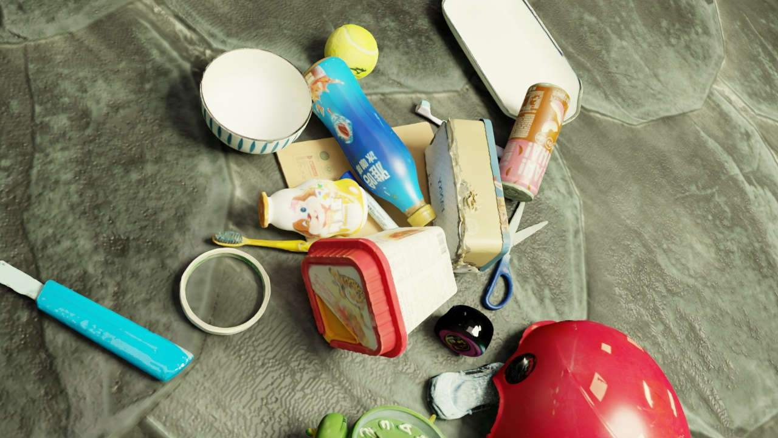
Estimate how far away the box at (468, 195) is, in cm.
64.3
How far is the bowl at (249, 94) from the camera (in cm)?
60.8
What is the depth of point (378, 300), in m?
0.501
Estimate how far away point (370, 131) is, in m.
0.602
